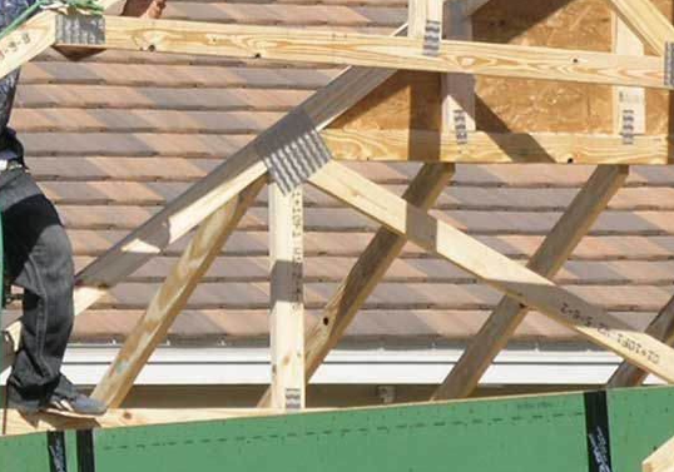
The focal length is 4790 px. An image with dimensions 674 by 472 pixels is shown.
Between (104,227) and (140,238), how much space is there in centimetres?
771

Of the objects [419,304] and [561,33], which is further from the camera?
[419,304]

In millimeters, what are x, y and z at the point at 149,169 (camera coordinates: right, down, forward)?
(-1116, -396, 28569)

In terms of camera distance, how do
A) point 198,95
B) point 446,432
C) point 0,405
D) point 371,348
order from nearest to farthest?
1. point 446,432
2. point 0,405
3. point 371,348
4. point 198,95

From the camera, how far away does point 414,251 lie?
28.6 meters

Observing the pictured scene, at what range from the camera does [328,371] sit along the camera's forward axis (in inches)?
1009

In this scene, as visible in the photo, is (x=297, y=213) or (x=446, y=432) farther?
(x=297, y=213)

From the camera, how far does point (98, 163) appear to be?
2851 cm

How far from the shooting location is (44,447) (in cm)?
1790

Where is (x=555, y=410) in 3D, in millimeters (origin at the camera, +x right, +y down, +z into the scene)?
(655, 521, 14355)

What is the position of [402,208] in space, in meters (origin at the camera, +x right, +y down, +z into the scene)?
(0.28, -0.12, 20.33)

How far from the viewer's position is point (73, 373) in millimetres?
24991

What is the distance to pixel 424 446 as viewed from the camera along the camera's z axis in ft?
48.9

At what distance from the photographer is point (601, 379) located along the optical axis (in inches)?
1047

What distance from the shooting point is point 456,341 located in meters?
26.2

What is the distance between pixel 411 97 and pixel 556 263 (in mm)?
2029

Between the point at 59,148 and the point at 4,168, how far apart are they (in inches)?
414

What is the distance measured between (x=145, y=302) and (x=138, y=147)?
9.33 feet

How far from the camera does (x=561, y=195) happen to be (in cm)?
2991

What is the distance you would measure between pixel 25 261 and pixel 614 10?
2.89 m

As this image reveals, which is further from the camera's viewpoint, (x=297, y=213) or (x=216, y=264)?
(x=216, y=264)

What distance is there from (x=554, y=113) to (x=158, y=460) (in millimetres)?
4820

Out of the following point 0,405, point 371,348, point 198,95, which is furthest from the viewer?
point 198,95
